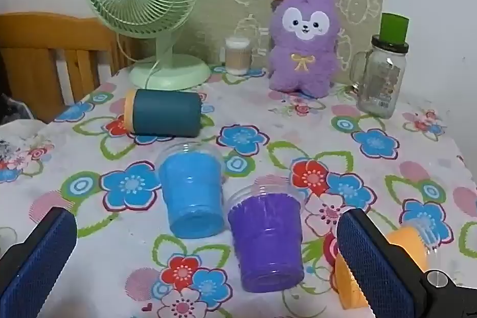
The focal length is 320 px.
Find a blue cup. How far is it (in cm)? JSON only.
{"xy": [192, 193], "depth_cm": 29.0}
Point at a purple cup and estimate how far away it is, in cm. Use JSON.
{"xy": [268, 240], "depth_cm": 23.5}
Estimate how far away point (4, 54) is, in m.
0.895
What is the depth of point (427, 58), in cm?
56.4
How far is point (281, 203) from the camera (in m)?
0.259
